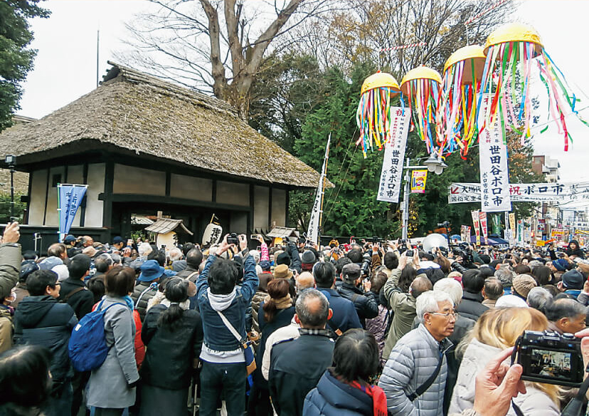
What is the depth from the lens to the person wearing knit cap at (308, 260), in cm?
475.4
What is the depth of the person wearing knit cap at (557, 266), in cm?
712.5
